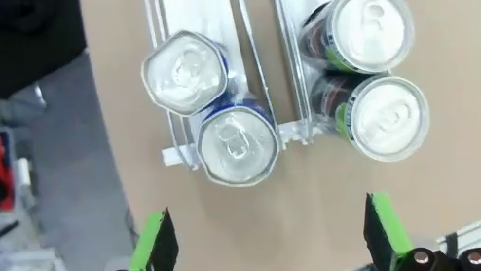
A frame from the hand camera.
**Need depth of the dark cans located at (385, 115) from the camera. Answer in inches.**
8 in

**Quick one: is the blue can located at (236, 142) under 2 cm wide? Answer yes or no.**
no

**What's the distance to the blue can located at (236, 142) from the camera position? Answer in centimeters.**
21 cm

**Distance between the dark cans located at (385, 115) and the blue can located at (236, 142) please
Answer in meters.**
0.09 m

